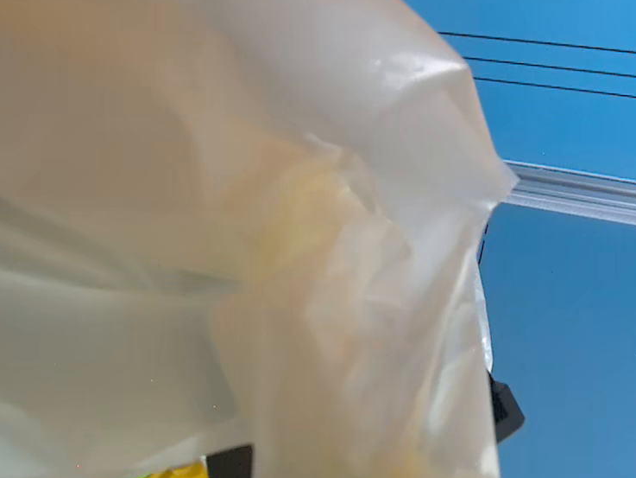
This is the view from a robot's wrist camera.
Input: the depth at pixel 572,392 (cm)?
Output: approx. 72.3 cm
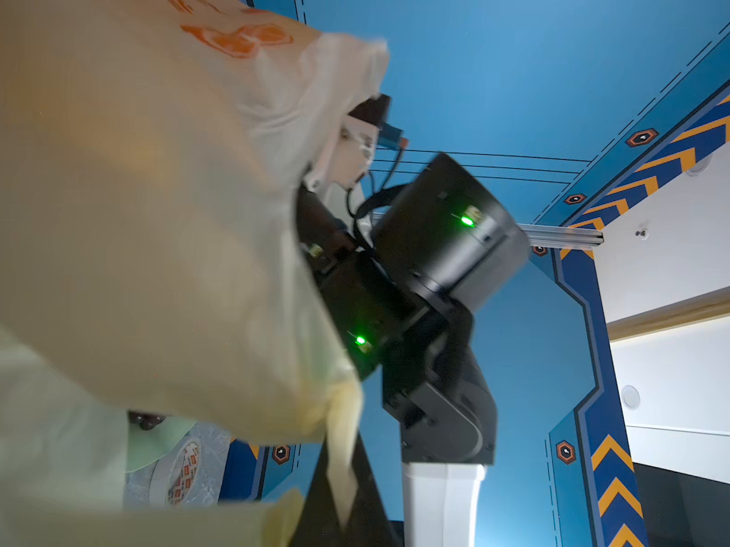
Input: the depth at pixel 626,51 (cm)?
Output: approx. 48.7 cm
